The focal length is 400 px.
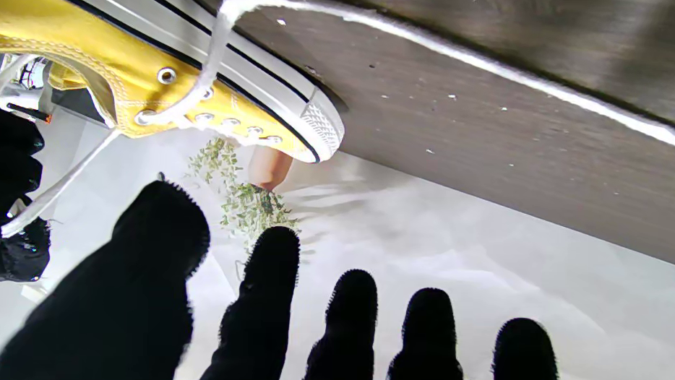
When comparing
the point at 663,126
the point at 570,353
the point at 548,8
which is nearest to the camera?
the point at 548,8

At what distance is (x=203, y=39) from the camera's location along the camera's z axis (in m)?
0.197

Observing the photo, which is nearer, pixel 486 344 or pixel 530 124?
pixel 530 124

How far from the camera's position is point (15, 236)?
203 millimetres

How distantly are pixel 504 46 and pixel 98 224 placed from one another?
2.833 feet

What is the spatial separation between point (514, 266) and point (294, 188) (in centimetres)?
32.7

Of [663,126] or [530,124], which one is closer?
[663,126]

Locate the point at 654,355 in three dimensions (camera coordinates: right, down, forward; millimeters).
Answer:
(319, 166, 405)

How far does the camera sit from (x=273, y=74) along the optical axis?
232mm

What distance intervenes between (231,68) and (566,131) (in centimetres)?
16.9

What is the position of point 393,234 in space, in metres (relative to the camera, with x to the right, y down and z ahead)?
(0.075, 0.060, 0.537)

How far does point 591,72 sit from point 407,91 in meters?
0.106

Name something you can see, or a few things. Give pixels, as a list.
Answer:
- table (488, 148)

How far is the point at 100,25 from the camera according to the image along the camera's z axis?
16.9 cm

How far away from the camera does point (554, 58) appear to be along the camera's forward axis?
124 mm

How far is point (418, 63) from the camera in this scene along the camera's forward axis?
0.175 metres

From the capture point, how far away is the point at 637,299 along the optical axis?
0.414 meters

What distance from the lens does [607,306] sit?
424 millimetres
